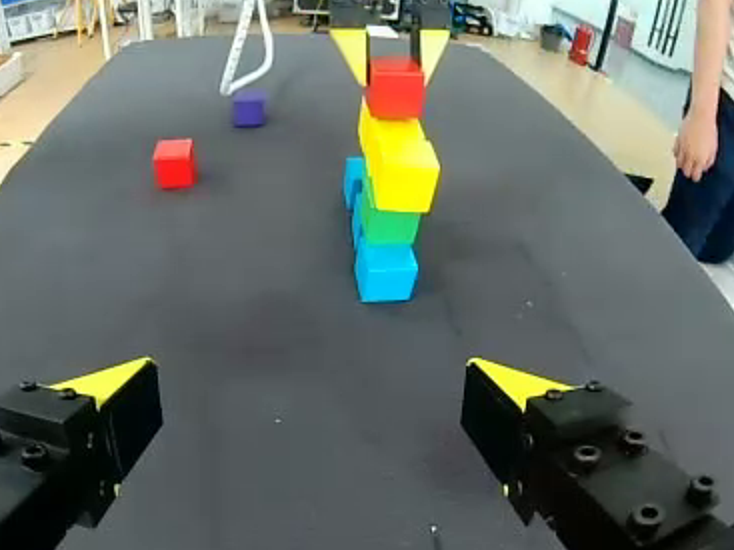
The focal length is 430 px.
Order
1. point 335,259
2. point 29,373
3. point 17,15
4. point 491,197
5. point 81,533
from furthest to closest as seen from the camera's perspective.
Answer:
point 17,15
point 491,197
point 335,259
point 29,373
point 81,533

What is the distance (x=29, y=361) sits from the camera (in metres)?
0.19

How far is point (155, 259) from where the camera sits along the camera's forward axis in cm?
25.9

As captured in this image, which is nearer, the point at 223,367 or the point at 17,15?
the point at 223,367

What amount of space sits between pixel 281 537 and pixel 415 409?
3.70 inches

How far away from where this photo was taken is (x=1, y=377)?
0.570 ft

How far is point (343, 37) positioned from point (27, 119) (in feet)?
8.81

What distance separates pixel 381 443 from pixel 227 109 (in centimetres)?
38.2

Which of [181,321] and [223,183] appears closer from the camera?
[181,321]

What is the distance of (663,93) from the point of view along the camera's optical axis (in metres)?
2.98

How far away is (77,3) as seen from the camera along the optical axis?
2.71m

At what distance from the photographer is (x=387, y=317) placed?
0.25m

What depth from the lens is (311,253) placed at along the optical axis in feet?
0.93

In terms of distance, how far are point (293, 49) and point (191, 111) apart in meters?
0.26

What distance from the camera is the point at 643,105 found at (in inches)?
125.23

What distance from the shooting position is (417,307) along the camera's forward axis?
0.862 ft

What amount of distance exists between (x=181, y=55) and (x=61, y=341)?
523mm

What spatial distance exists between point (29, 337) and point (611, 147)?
294.7 cm

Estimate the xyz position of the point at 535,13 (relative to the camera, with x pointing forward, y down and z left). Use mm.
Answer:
(4025, -2998, -2090)

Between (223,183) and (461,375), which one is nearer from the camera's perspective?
(461,375)

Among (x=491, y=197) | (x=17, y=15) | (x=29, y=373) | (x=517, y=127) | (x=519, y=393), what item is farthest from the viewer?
(x=17, y=15)

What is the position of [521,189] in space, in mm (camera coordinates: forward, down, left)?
(374, -77, -146)

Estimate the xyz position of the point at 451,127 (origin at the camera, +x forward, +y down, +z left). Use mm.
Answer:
(448, -163, -97)
